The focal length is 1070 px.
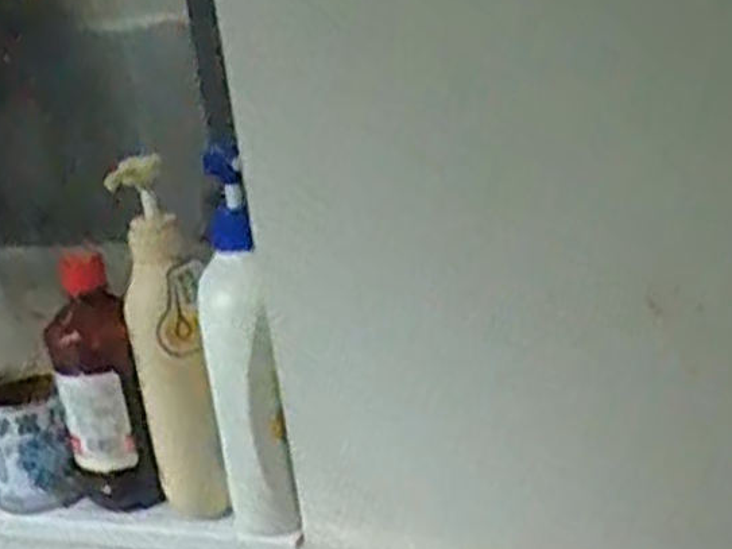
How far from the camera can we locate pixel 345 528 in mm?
679

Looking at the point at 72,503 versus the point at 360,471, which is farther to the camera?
the point at 72,503

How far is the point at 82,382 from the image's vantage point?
0.731 metres

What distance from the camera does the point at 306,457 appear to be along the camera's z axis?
0.676m

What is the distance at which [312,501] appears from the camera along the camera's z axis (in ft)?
2.236

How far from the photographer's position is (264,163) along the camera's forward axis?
60.9cm

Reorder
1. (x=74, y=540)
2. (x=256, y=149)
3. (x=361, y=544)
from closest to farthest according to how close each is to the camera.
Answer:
(x=256, y=149)
(x=361, y=544)
(x=74, y=540)

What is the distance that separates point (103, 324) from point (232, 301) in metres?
0.121

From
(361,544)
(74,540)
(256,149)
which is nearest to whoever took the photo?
(256,149)

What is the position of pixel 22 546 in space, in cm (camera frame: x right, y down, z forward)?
(-24.7, 19.5, 77.6)

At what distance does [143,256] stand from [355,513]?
211 mm

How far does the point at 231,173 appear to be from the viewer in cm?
65.1

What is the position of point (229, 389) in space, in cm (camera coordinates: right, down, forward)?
(-8.6, 7.3, 68.1)

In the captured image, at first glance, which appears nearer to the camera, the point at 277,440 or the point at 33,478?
the point at 277,440

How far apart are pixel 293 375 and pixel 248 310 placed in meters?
0.049

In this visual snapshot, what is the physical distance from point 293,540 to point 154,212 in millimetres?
228

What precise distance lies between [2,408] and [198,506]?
0.161 m

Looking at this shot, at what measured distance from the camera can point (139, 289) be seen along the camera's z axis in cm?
69.8

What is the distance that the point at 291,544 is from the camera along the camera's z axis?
692mm

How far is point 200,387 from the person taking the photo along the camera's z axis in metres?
0.680

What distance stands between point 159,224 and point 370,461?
202 mm

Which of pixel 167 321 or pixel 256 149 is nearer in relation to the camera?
pixel 256 149

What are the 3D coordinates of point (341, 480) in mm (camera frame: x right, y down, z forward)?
(-15, 129, 670)
